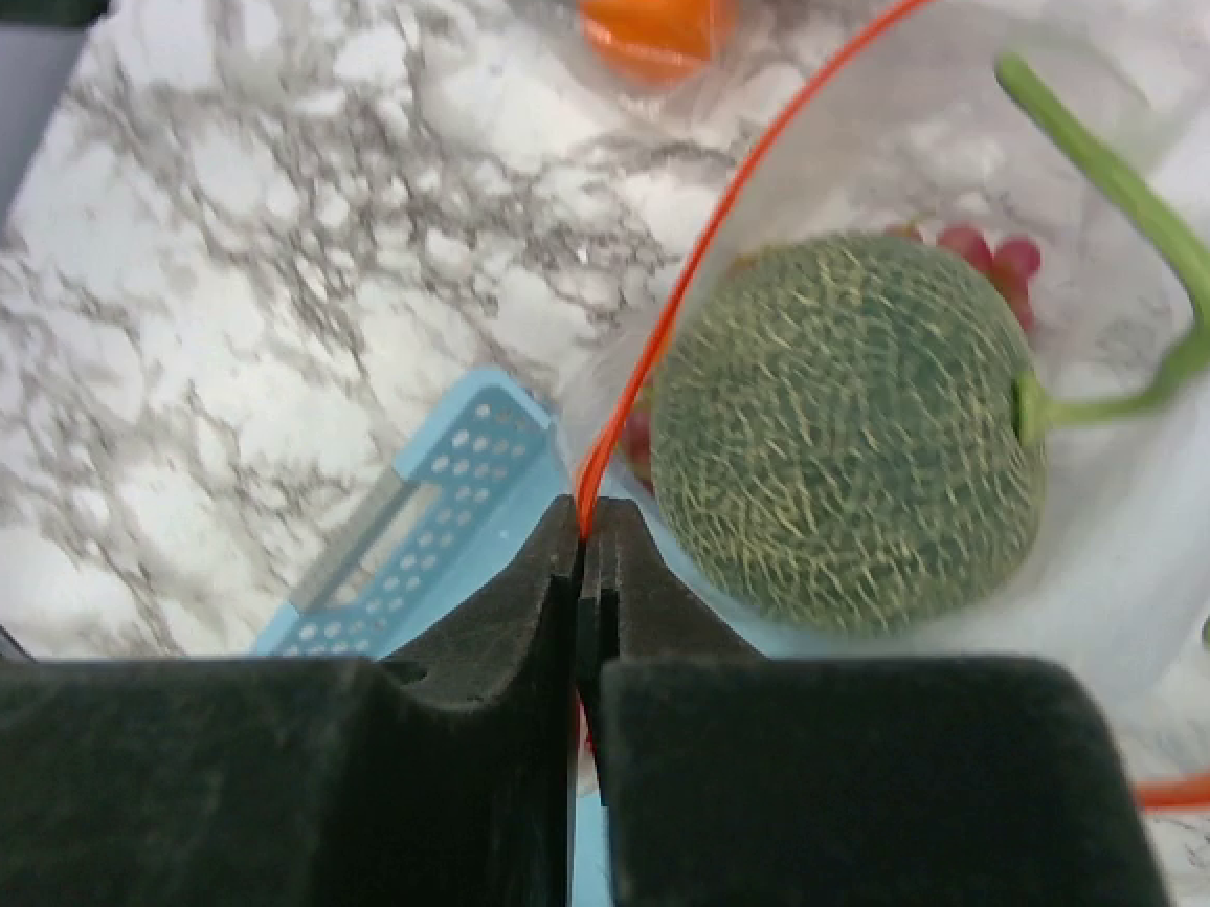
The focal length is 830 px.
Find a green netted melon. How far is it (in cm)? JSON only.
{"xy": [846, 478], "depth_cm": 20.7}
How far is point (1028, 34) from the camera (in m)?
0.36
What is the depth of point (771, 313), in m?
0.22
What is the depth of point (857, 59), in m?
0.39
